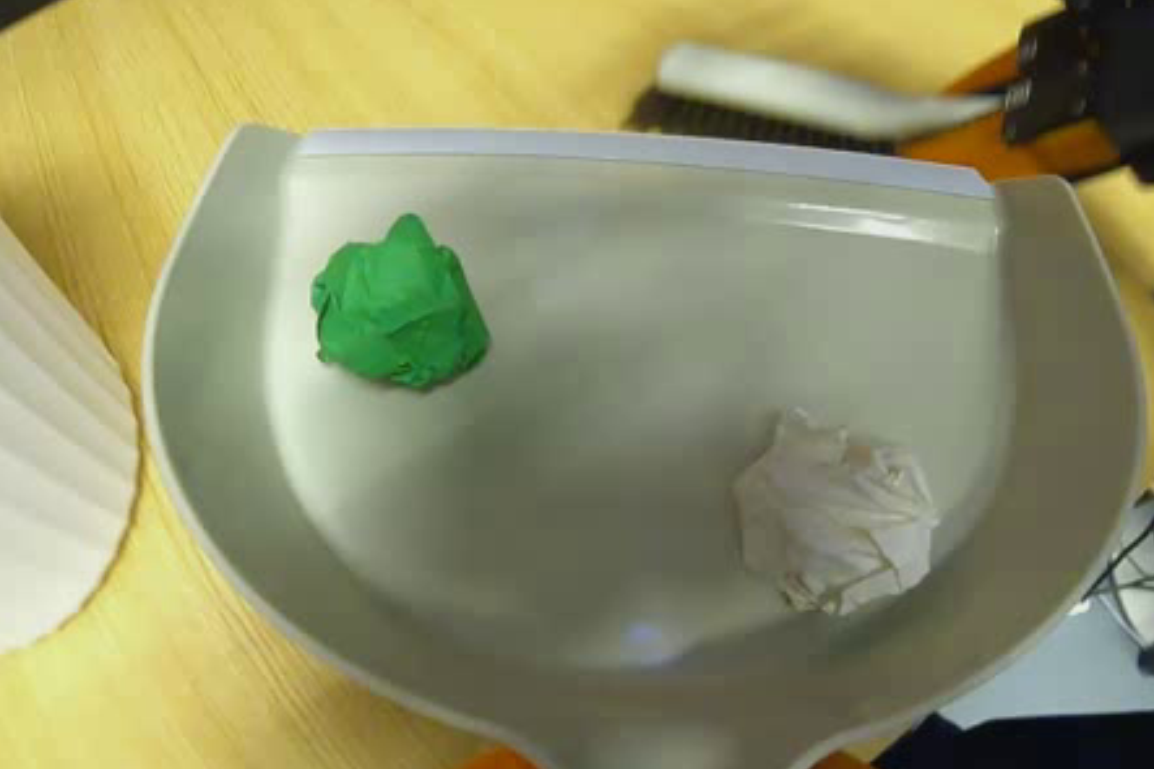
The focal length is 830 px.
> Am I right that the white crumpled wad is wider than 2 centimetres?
yes
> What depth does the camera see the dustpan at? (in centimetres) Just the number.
17.2
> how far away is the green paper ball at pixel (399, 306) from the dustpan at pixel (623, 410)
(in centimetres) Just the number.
5.2
